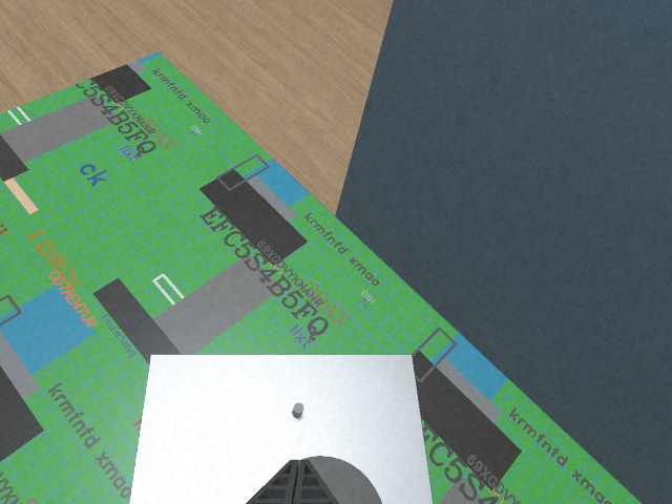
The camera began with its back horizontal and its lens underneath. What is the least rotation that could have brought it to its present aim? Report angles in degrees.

33 deg

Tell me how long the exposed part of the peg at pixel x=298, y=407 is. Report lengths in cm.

1 centimeter

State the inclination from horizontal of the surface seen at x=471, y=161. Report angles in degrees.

90 deg

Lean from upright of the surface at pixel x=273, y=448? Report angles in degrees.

90 deg

